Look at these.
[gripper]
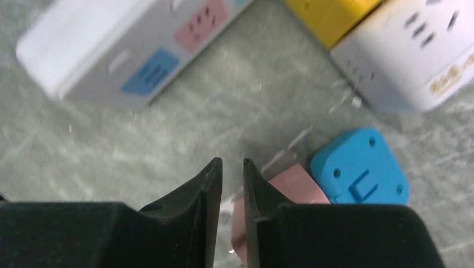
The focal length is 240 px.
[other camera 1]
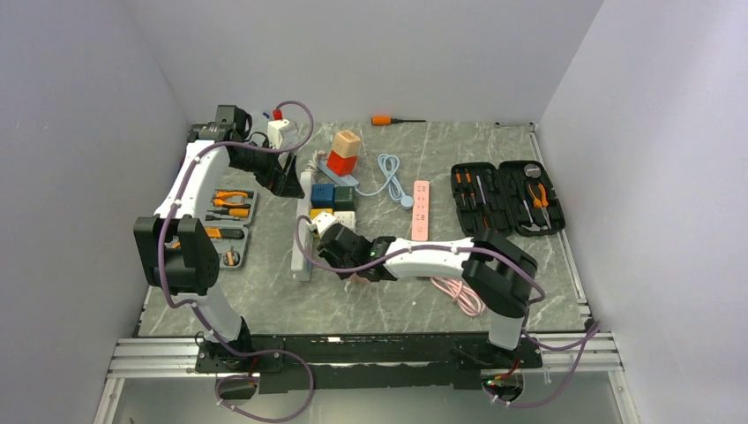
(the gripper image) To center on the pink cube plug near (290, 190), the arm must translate right.
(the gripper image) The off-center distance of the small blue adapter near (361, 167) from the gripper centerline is 8.4 centimetres right.
